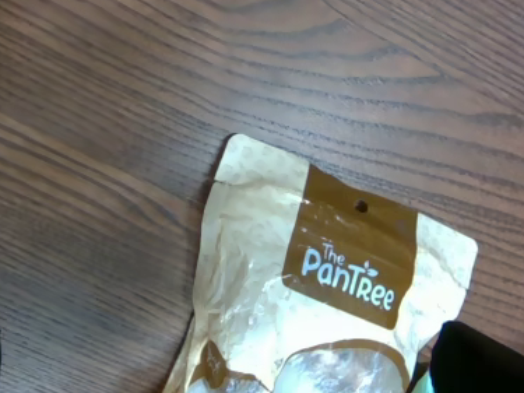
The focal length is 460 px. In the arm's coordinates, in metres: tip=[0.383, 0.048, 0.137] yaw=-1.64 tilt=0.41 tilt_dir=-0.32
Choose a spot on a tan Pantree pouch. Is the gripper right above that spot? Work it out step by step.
Tan Pantree pouch: pixel (334, 272)
Going straight down, the gripper lands at: (177, 230)
Gap right in the picture: about 0.072 m
Gap up in the picture: about -0.015 m
Picture right, in the arm's axes = (cos(yaw), sin(yaw)) = (cos(-1.64), sin(-1.64)) = (-0.069, -0.998)
Picture up, in the arm's axes = (-sin(yaw), cos(yaw)) = (0.998, -0.069)
Move = gap right * picture right + gap up * picture up = 0.072 * (-0.069, -0.998) + (-0.015) * (0.998, -0.069) = (-0.020, -0.071) m
New position = tip + move = (0.383, 0.048) + (-0.020, -0.071) = (0.363, -0.023) m
Length of the move = sqrt((-0.020)^2 + (-0.071)^2) = 0.074 m
Lined up (within 0.02 m)? 0.074 >= 0.02, so no
